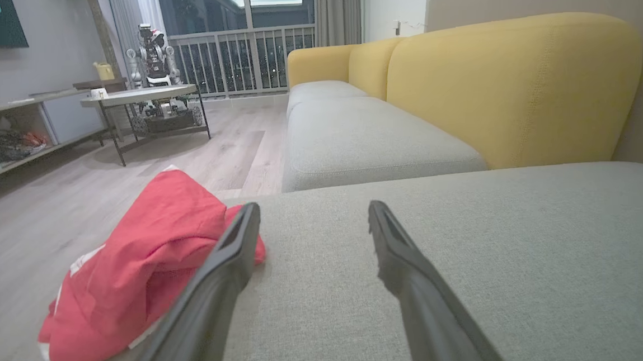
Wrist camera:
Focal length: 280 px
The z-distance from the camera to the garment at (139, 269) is 22.0 cm.
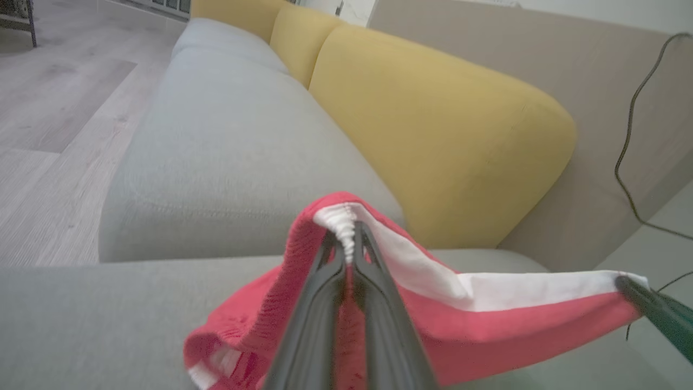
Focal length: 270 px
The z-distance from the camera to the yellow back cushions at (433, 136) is 59.6 cm.
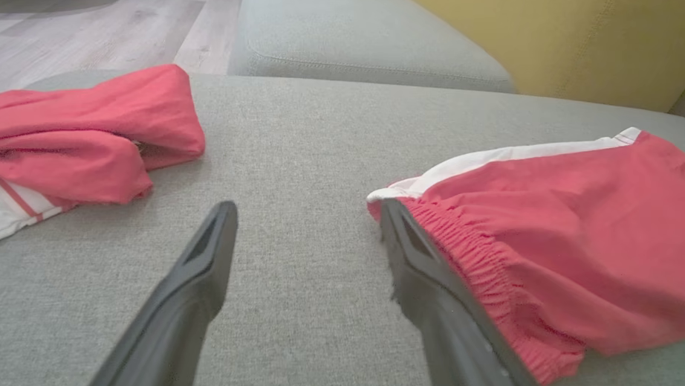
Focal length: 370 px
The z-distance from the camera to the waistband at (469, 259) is 18.6 cm.
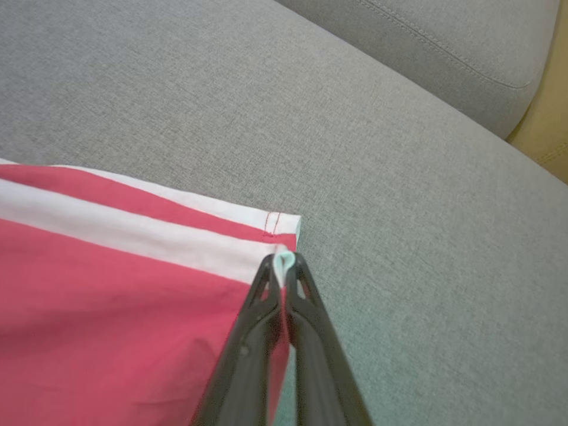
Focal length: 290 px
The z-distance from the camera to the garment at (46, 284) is 12.6 cm.
